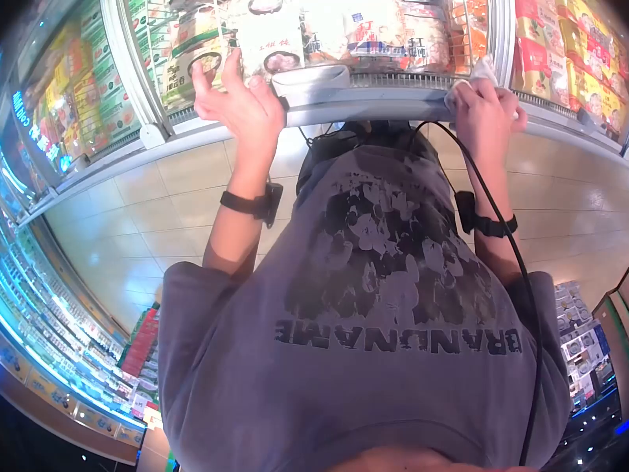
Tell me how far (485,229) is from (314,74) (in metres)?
0.329

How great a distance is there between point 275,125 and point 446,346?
33.2 centimetres

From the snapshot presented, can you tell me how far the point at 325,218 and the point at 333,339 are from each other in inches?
6.37

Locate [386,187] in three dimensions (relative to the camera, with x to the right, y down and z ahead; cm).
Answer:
(11.8, -8.0, 37.9)

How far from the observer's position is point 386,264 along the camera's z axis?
238 mm

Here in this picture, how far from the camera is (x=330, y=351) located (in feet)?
0.568

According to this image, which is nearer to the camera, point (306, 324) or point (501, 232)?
point (306, 324)

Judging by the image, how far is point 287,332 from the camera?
19.2cm

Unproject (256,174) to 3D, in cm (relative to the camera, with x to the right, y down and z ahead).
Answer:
(-8.5, -9.0, 34.0)

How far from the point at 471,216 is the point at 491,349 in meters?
0.242

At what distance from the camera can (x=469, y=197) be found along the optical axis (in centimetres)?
32.7

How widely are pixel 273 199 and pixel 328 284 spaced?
23.4 cm

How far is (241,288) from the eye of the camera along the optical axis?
269 millimetres

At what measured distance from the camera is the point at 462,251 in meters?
0.257

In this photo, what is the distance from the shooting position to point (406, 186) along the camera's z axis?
0.393 meters

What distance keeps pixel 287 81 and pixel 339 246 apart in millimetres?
243

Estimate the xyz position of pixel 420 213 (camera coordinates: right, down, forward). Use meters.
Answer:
(0.153, -0.033, 0.326)

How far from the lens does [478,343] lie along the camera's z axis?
15.4cm

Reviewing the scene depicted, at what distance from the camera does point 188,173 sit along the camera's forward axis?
1.710 meters
